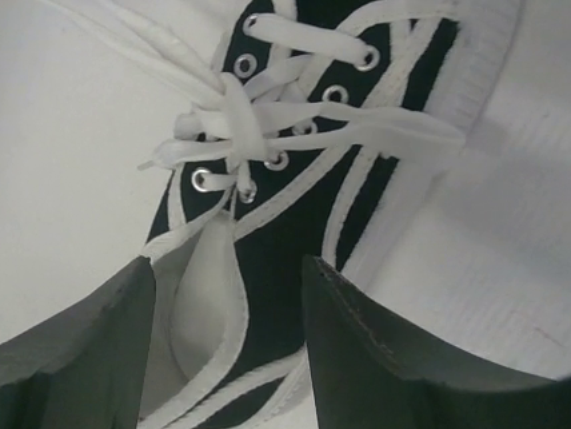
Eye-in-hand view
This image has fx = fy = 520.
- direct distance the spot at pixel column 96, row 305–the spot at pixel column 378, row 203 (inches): 4.1
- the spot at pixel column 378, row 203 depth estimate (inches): 7.0
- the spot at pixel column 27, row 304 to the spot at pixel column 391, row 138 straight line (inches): 11.9
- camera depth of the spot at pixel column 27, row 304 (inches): 14.2
